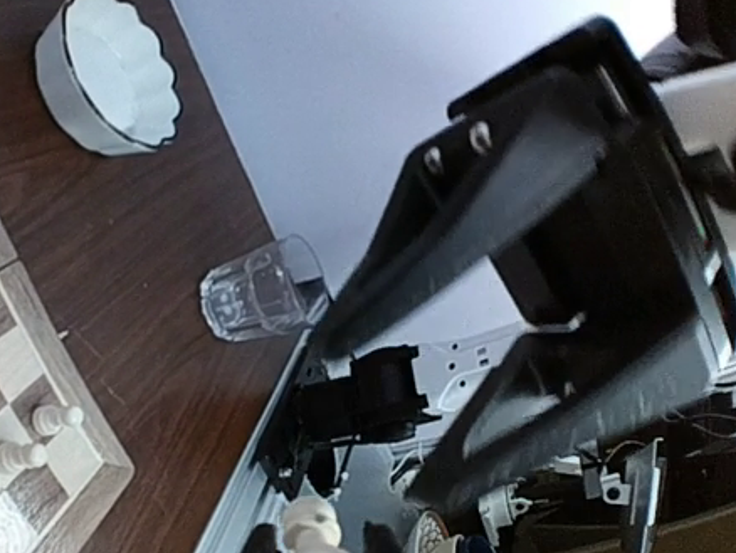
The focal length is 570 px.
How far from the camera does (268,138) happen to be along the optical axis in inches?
26.18

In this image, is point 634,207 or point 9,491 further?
point 9,491

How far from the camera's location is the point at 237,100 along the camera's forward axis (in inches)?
25.60

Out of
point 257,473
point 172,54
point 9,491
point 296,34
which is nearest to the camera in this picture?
point 9,491

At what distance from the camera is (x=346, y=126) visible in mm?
652

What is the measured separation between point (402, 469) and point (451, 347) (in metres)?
0.389

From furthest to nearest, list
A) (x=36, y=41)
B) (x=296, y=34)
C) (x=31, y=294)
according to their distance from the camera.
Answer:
(x=296, y=34) > (x=36, y=41) > (x=31, y=294)

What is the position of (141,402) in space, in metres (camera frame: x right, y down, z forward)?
(-0.155, 0.089, 0.364)

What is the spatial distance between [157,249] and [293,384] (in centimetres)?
22.3

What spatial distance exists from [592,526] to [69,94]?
346.0 cm

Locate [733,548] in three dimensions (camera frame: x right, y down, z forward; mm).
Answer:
(1761, 1291, 2119)

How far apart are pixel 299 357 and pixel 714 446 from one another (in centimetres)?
58.4

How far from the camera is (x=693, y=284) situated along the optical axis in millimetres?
127

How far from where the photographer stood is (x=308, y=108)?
2.126 ft

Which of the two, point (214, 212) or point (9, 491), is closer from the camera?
point (9, 491)

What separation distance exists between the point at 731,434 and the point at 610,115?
28.97 inches

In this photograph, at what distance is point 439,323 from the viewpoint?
739mm

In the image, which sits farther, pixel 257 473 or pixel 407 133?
pixel 407 133

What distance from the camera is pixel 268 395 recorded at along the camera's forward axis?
541 mm

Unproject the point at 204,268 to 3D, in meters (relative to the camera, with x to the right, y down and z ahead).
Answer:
(-0.147, -0.007, 0.495)

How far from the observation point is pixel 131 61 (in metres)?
0.425

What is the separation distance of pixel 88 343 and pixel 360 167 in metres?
0.418

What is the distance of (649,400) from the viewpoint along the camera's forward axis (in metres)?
0.127
